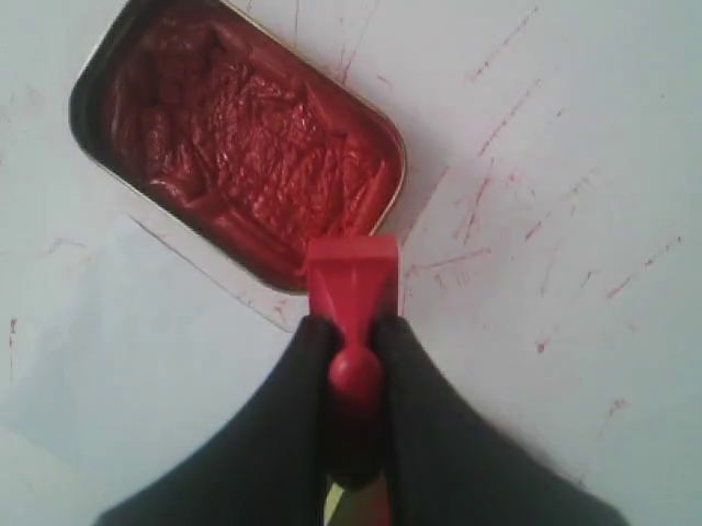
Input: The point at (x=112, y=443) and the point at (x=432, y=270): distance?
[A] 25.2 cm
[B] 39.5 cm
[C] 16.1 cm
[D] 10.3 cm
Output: C
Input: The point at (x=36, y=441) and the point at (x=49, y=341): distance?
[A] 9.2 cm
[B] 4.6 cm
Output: B
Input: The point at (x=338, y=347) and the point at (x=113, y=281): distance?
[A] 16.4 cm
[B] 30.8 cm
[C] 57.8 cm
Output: A
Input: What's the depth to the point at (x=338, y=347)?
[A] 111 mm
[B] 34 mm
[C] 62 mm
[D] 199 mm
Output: A
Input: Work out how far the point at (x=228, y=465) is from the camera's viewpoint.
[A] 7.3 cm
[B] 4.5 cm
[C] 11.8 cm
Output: A
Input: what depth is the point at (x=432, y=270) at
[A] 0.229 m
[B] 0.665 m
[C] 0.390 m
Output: A
